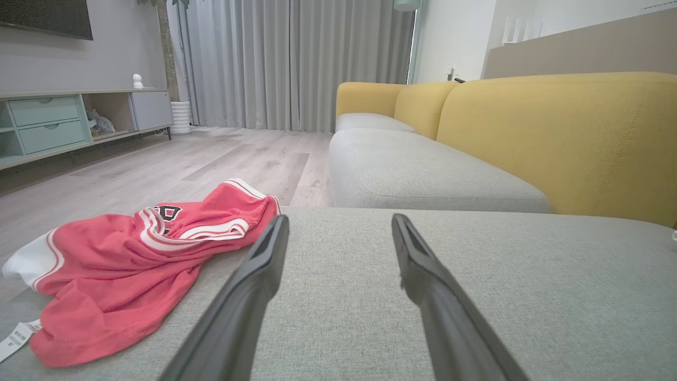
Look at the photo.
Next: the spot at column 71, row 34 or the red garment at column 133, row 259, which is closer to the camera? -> the red garment at column 133, row 259
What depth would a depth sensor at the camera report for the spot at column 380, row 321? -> about 0.7 ft
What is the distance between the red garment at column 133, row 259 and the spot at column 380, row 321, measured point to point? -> about 0.8 ft
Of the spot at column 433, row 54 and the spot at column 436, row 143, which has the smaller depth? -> the spot at column 436, row 143
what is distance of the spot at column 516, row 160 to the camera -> about 3.0 ft
